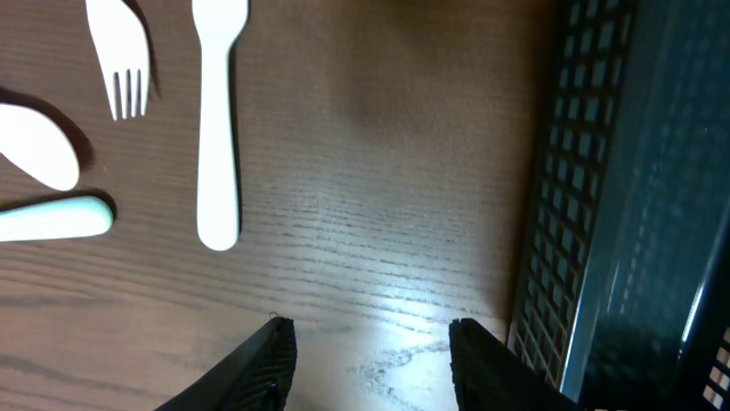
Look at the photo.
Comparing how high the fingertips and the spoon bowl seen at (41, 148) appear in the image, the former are lower.
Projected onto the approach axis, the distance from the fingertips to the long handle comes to 11.3 centimetres.
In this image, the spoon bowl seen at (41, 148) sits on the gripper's left.
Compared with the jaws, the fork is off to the left.
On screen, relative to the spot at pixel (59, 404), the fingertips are higher.
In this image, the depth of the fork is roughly 17.6 centimetres.
